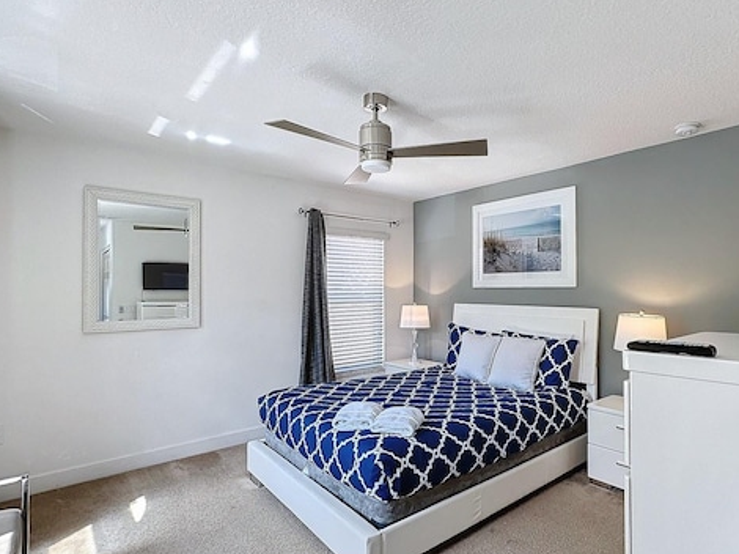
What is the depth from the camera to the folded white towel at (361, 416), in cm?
255.9
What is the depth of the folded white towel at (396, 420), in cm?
241.8
